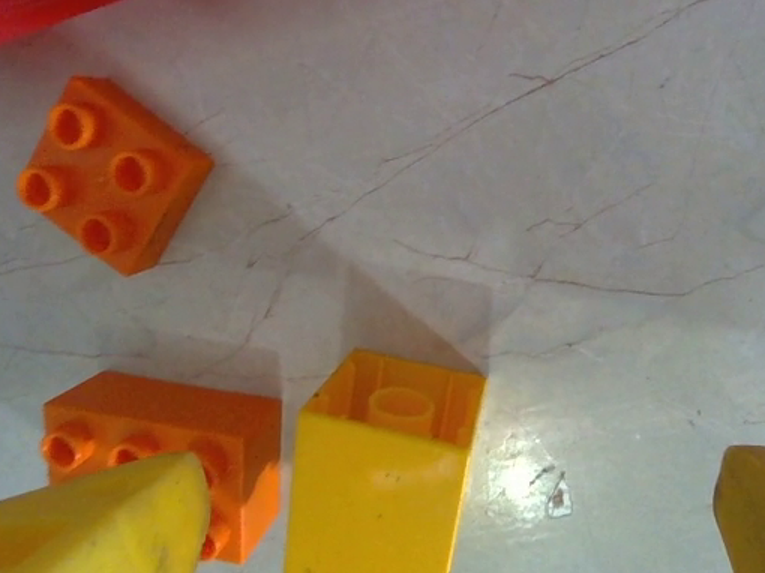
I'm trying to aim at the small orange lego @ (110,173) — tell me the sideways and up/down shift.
Left: 0.071 m / up: 0.035 m
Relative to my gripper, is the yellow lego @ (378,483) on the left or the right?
Left
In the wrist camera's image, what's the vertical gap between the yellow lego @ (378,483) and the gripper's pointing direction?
Down: 0.010 m
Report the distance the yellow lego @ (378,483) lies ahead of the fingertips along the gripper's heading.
~0.009 m
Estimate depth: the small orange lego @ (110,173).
~0.120 m
